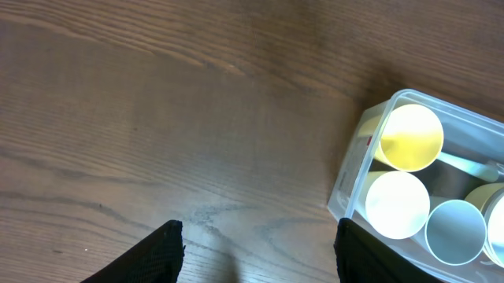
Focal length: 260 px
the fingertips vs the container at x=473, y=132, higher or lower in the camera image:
lower
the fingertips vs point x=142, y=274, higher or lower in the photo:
higher
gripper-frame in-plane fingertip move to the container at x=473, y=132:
0.282 m to the right; 0.059 m down
